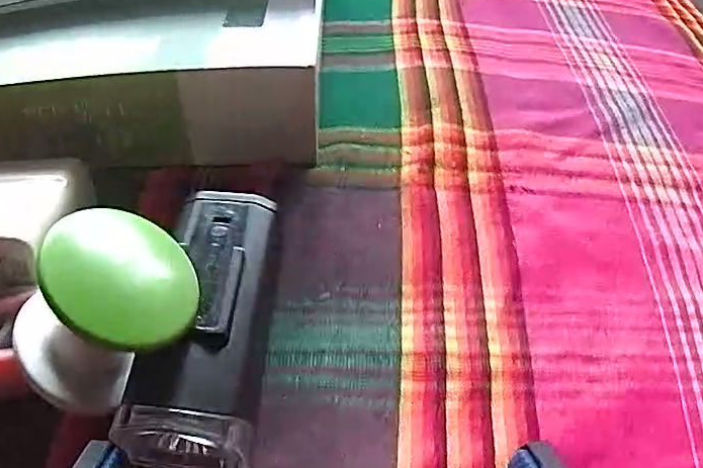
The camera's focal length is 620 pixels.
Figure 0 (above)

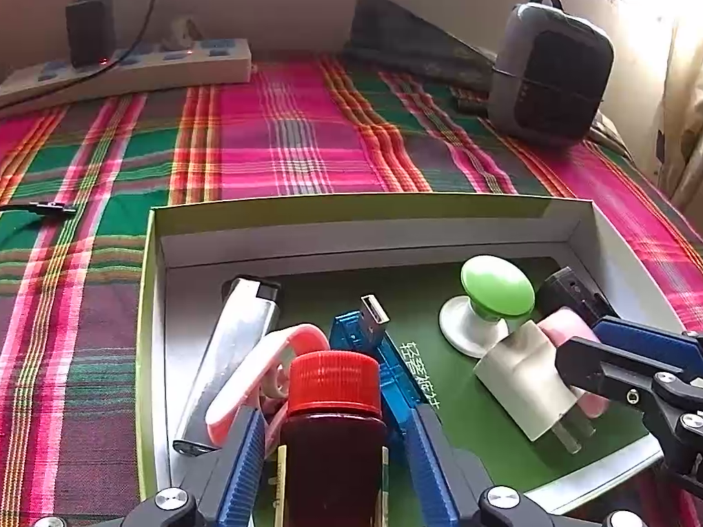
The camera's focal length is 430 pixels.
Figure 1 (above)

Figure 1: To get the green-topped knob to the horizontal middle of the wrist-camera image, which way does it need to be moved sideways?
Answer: left
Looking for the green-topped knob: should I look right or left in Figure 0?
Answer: left
